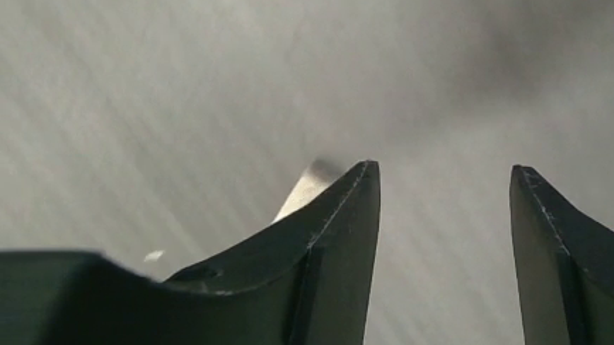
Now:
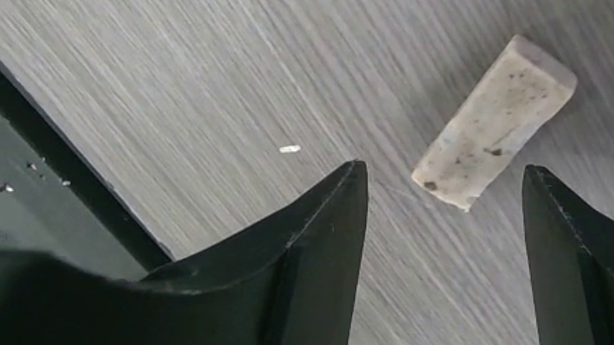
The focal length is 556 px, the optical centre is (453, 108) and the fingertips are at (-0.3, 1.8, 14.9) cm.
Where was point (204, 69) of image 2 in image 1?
[64, 181]
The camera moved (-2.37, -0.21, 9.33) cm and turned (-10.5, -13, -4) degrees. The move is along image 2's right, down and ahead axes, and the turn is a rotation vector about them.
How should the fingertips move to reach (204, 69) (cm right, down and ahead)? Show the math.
Same point in image 1: (64, 181)
Lens distortion: too large to triangulate
Depth by eye ≈ 18.4 cm
Right of the camera = (x - centre x) * depth / focal length = (204 - 453) * 18.4 / 556 = -8.2 cm
Down from the camera = (y - centre y) * depth / focal length = (69 - 108) * 18.4 / 556 = -1.3 cm
Offset = (right, down, depth) - fingertips = (-8.2, -1.3, 18.4) - (-0.3, 1.8, 14.9) = (-7.9, -3.1, 3.5) cm
Would closing now pinch that exact spot? no
